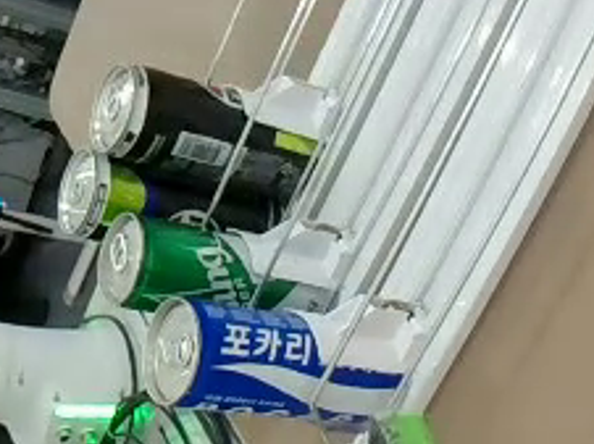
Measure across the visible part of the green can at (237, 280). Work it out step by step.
Real size ≈ 13.3 cm
Edge pixels: (102, 256), (324, 296)
Size in pixels = √((324 - 102)² + (296 - 256)²) = 226 px
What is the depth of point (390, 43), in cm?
56.0
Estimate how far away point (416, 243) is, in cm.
50.6
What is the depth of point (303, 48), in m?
0.66
